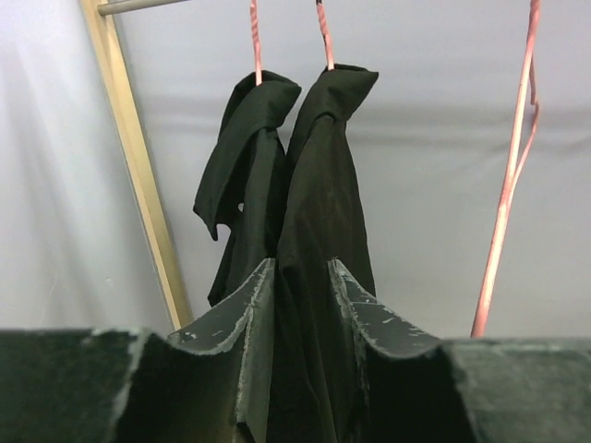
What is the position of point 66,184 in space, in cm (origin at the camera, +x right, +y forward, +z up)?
(-31.2, 47.6, 5.1)

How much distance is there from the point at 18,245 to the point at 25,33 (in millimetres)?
250

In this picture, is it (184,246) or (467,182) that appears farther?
(184,246)

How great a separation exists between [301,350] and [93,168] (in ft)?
1.587

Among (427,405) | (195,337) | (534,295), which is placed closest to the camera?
(427,405)

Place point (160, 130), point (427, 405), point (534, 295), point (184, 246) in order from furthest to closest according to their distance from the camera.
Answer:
point (184, 246) > point (160, 130) > point (534, 295) > point (427, 405)

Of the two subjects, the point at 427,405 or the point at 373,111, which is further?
the point at 373,111

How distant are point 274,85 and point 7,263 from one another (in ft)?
1.246

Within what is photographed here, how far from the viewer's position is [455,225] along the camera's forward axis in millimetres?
491

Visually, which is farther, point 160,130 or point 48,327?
point 160,130

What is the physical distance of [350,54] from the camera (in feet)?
1.484

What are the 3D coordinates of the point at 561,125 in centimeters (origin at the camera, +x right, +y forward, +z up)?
(30.8, 41.9, 11.3)

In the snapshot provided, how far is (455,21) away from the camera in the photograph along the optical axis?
0.411 metres

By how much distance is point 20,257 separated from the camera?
42.2 centimetres

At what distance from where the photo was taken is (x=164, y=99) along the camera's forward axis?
542 mm

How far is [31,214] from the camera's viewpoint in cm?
43.4

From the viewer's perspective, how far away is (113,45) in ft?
1.244

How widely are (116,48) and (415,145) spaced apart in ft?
1.207

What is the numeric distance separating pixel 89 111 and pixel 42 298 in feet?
0.854

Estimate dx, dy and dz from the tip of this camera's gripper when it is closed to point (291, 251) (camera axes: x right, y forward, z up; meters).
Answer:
(-0.005, 0.014, 0.006)

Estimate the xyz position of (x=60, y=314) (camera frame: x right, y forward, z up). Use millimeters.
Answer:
(-319, 474, -122)

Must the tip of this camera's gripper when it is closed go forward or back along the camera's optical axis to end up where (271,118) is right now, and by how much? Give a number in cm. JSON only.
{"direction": "forward", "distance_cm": 9.7}

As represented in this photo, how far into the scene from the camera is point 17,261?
41.9 centimetres

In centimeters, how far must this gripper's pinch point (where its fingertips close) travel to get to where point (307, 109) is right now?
12.0

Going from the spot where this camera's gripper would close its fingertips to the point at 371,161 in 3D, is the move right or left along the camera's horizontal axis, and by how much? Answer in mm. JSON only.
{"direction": "right", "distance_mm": 97}

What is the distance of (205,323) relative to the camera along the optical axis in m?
0.083

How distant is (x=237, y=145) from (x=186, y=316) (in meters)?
0.375
